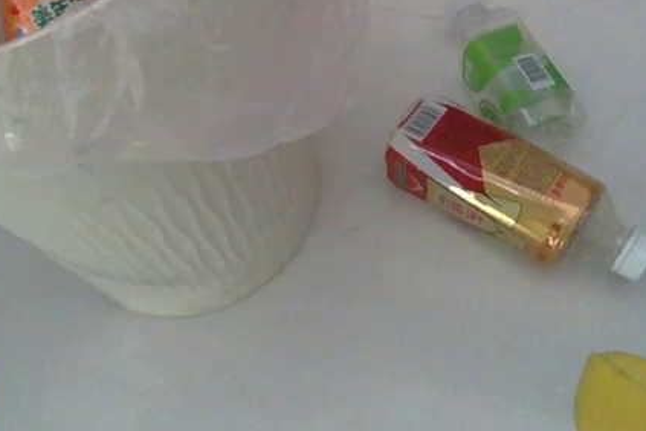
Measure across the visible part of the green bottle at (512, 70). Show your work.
Actual span ≈ 6.1 cm
Endpoints: (474, 98), (542, 49)
Span in the image = sqrt((542 - 474)^2 + (98 - 49)^2) = 84 px
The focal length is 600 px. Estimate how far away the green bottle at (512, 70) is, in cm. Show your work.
Distance = focal length * actual span / span in the image = 600 * 6.1 / 84 = 43.6 cm
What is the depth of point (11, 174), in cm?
25.7
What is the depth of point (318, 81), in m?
0.255
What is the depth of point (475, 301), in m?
0.417
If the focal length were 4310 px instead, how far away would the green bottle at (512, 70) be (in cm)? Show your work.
Distance = focal length * actual span / span in the image = 4310 * 6.1 / 84 = 313.0 cm
